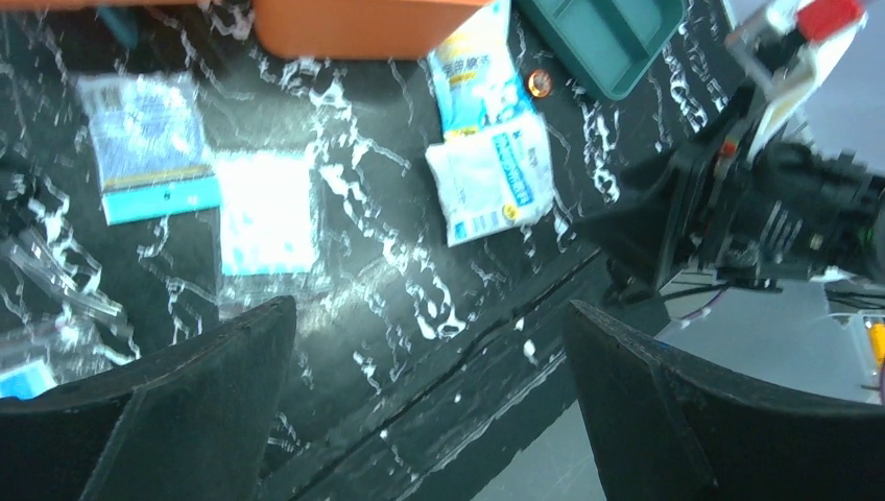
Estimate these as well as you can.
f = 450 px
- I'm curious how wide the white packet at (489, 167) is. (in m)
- ~0.110 meters
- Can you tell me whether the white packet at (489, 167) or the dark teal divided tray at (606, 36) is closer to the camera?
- The white packet
